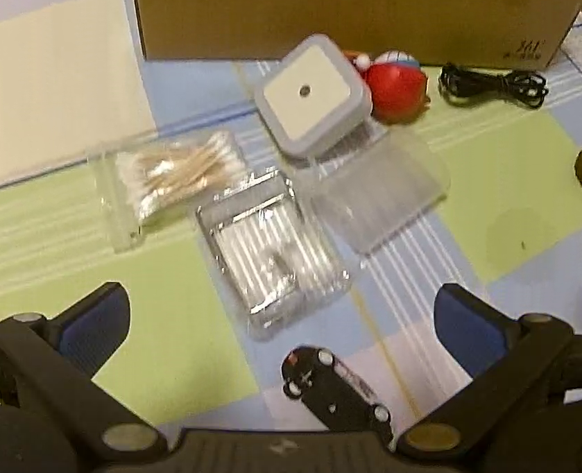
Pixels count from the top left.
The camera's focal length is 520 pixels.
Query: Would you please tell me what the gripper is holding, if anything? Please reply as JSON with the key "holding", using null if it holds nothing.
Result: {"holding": null}
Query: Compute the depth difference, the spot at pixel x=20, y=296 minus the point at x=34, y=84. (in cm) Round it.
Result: -7 cm
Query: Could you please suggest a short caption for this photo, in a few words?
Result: Small items on a patterned cloth
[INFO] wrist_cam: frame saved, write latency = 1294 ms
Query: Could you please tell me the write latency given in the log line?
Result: 1294 ms
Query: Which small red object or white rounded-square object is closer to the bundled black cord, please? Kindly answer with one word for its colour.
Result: Red
